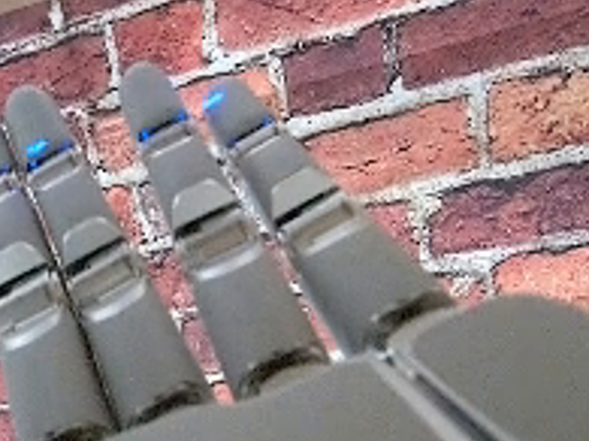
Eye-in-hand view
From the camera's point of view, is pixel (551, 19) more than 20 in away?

yes

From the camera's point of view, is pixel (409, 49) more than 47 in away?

no

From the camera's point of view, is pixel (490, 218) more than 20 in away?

yes

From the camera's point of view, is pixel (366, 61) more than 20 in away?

yes

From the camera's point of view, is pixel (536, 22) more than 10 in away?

yes

